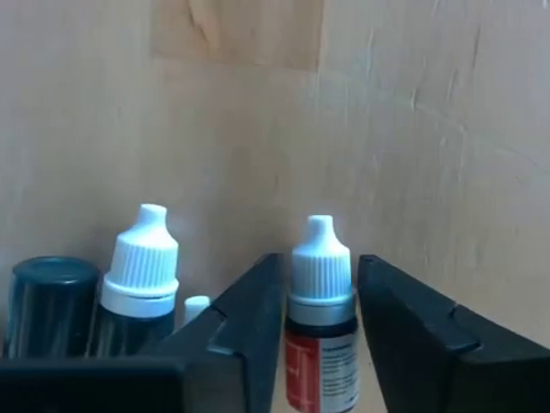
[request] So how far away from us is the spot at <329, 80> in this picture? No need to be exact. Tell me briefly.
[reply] About 10 centimetres.
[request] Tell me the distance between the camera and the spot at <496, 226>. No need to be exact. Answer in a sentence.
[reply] It's 11 centimetres away.
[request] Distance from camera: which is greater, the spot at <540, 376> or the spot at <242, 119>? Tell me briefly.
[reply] the spot at <242, 119>
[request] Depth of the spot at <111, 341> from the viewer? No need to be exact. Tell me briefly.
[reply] 9 centimetres, roughly.
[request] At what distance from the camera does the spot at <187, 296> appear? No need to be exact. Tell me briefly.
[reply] About 11 centimetres.
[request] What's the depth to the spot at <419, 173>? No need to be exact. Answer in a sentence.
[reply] It's about 11 centimetres away.
